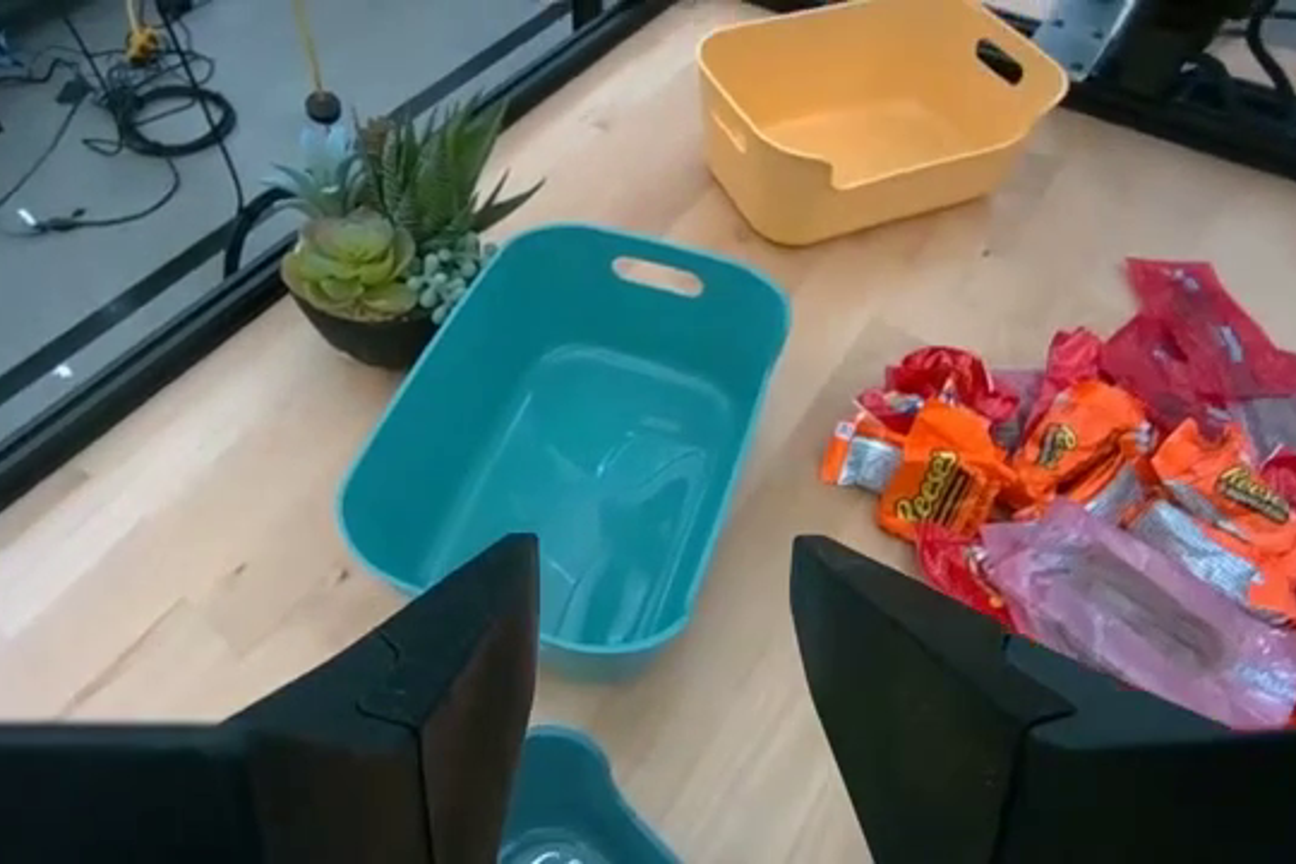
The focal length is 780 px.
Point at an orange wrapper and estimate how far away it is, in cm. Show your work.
Pixel: (951, 476)
Edges: (933, 522), (978, 416)
Size in the image = √((978 − 933)² + (522 − 416)²) = 115 px
Actual size ≈ 5.3 cm
Distance from the camera = focal length × actual size ÷ size in the image = 780 × 5.3 ÷ 115 = 35.9 cm
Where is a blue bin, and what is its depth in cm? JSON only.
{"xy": [562, 433], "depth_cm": 40.9}
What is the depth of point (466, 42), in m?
2.35
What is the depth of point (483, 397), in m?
0.39
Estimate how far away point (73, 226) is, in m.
1.83
